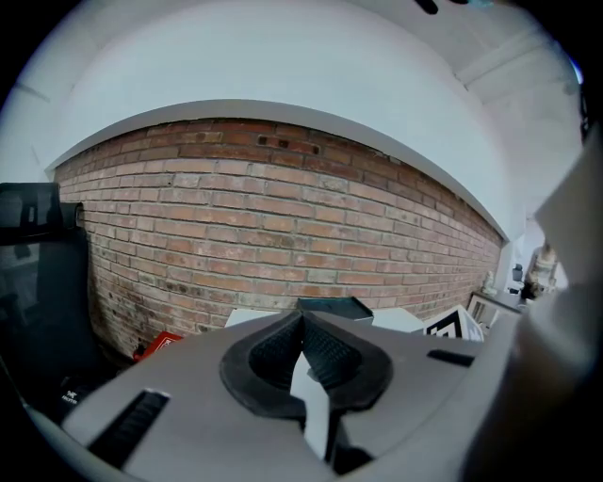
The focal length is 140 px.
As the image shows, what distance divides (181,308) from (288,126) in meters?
0.844

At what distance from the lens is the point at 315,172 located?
19.00 inches

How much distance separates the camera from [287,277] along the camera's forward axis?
51.0 cm

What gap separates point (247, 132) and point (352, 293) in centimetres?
75.9

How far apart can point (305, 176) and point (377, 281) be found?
53.3cm

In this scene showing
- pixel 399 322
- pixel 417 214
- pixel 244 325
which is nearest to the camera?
pixel 244 325

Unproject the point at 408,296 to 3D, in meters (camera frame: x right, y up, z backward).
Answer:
(0.571, -0.294, -0.625)

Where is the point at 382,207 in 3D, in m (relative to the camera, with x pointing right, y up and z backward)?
(0.337, 0.141, -0.539)

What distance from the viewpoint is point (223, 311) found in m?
0.486

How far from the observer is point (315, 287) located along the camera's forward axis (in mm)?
531

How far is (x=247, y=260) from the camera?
1.577 ft

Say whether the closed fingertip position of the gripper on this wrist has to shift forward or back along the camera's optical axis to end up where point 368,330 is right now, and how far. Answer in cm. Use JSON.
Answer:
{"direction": "back", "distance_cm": 3.7}

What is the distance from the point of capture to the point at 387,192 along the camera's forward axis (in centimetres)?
53.6

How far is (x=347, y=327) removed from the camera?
0.079 metres

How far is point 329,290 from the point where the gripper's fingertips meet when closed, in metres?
0.467

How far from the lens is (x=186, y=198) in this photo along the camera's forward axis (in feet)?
1.382

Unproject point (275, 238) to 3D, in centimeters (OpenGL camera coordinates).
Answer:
(-8.9, 0.9, -48.8)

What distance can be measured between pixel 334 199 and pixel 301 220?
5.83 inches

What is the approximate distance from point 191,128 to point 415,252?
1.146 metres

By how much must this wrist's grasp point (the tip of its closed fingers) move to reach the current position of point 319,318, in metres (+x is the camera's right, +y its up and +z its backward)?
(0.005, -0.001, 0.017)

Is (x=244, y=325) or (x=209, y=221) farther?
(x=209, y=221)

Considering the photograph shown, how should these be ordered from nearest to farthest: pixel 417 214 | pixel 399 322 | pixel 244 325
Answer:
pixel 244 325
pixel 399 322
pixel 417 214

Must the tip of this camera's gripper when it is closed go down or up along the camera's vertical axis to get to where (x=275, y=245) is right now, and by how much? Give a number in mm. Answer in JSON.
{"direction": "up", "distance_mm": 39}

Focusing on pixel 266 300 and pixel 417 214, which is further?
pixel 417 214

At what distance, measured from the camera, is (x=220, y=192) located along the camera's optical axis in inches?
17.36

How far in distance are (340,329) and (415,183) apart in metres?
0.791

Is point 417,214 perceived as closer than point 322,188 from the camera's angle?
No
